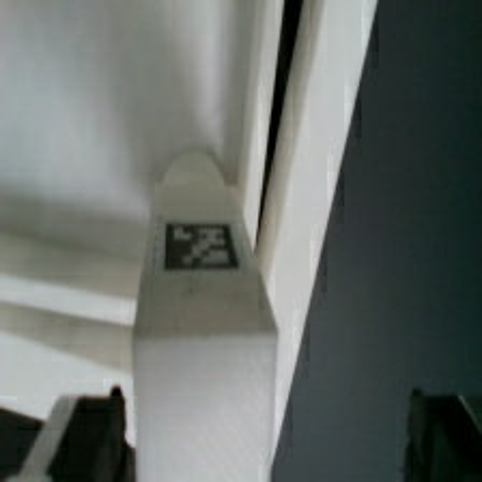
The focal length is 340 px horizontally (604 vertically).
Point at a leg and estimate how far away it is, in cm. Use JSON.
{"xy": [205, 323], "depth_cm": 7.5}
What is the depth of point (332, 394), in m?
0.200
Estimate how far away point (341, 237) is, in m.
0.183
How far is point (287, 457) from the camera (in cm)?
20.3
